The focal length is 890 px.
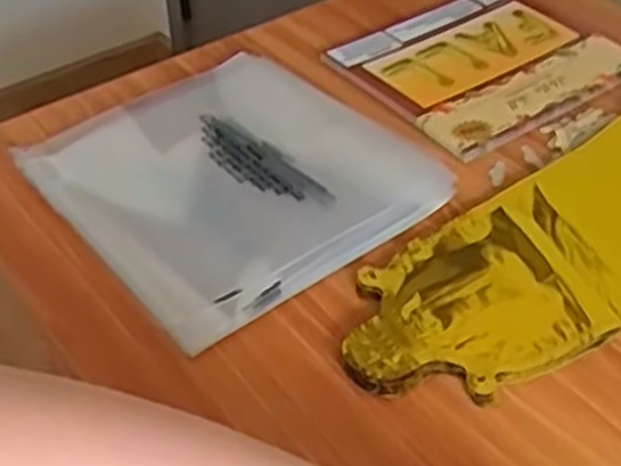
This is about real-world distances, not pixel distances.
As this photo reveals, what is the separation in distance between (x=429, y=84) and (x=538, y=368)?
26.1 cm

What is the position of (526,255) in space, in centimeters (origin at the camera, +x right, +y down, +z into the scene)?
(12.8, 1.3, 52.8)

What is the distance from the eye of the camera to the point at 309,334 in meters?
0.498

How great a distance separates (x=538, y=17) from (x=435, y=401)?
0.393 meters

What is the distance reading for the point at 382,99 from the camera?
0.637 metres

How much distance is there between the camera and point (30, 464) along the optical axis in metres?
0.308

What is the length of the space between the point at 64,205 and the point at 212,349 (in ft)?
0.514

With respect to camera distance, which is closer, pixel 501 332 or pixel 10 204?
pixel 501 332

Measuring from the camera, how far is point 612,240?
1.760ft

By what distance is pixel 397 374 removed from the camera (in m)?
0.466

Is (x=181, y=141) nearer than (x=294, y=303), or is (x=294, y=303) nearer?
(x=294, y=303)

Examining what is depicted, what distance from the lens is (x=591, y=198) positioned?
0.563m

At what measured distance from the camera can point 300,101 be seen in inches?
24.20

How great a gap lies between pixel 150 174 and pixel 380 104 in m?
0.169

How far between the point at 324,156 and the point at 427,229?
0.086 m

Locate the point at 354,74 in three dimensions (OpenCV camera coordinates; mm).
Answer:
(33, -119, 670)

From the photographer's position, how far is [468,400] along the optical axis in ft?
1.505

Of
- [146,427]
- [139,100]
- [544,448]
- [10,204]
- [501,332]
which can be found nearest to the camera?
[146,427]

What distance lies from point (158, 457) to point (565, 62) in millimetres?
480

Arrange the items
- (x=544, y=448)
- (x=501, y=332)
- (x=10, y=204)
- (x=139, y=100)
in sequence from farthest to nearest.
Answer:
1. (x=139, y=100)
2. (x=10, y=204)
3. (x=501, y=332)
4. (x=544, y=448)

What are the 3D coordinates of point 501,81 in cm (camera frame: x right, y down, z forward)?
(14.2, -11.2, 65.9)

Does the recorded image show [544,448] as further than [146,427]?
Yes

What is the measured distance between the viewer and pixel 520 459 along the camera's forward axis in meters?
0.439
